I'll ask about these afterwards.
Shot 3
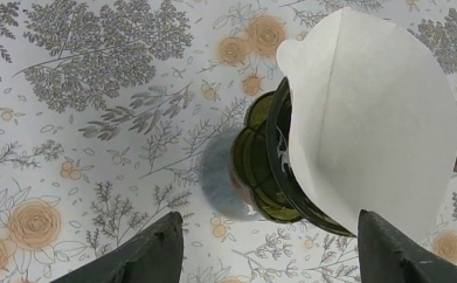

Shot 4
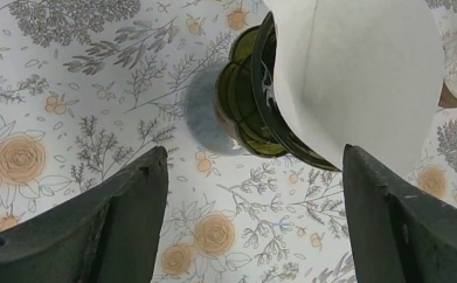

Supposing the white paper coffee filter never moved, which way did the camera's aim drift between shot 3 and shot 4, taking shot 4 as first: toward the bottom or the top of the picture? The top
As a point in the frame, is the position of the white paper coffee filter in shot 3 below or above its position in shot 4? Below
